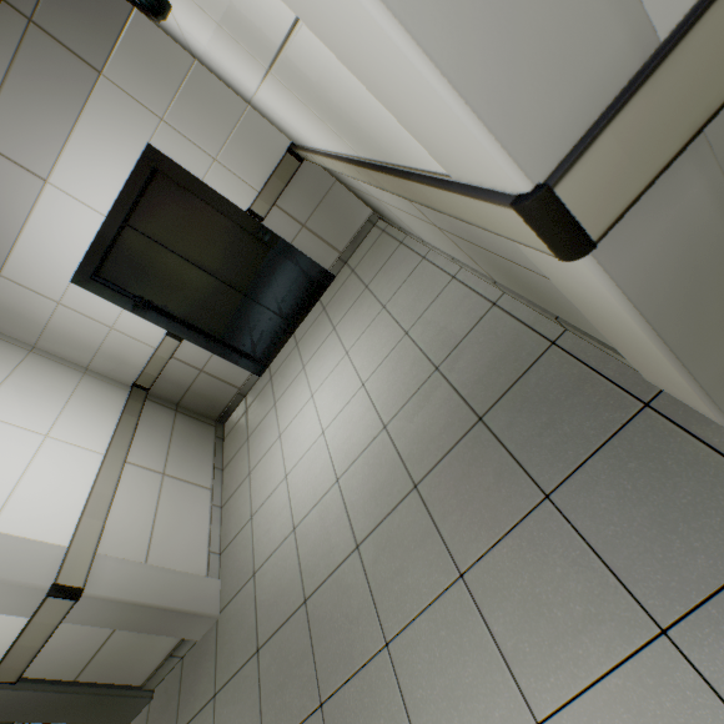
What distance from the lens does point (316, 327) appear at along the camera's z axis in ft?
13.6

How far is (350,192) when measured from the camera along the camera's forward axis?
13.1 ft

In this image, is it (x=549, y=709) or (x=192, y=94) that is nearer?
(x=549, y=709)

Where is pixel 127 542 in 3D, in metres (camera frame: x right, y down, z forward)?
(-1.78, 1.36, 3.01)

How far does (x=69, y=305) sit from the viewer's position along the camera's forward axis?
3779mm

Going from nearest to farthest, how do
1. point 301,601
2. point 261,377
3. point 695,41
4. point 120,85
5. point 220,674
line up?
point 695,41, point 301,601, point 220,674, point 120,85, point 261,377

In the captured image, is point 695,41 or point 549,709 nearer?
point 695,41

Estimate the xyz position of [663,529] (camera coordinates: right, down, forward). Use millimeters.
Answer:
(946, 525, 1318)

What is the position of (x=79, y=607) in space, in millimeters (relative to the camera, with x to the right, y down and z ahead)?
(-1833, 1581, 2579)

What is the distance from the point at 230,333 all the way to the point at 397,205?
283 cm

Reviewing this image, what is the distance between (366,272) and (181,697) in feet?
12.0

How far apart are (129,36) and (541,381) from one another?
387cm

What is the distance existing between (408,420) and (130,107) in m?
3.38

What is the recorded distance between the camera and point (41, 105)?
3001mm

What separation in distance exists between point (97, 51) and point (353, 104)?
3239 mm

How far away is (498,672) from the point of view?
1486 millimetres

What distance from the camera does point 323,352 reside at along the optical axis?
3742 millimetres

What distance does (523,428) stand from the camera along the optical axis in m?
1.84

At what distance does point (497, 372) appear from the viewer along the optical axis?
209cm

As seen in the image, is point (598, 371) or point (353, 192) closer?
point (598, 371)

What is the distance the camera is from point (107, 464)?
11.0 feet

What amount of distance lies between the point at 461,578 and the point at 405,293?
6.58 feet

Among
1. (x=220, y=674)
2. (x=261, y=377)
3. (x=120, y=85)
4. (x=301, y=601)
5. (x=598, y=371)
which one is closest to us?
(x=598, y=371)
